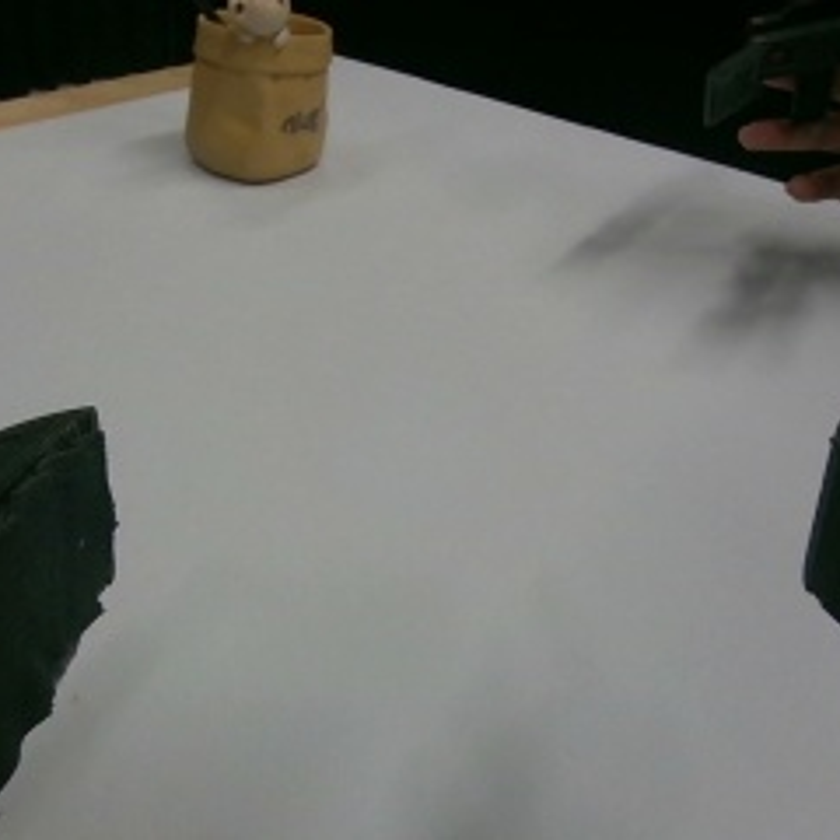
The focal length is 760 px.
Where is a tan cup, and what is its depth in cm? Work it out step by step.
Position in the image: (257, 96)
Edges: (189, 91), (325, 102)
Apparent size = √((325 - 189)² + (102 - 91)²) = 136 px
Physical size ≈ 7.6 cm
Depth = focal length × physical size / apparent size = 760 × 7.6 / 136 = 42.5 cm
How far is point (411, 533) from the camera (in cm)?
23.5
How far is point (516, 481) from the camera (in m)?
0.26
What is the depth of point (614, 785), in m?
0.18
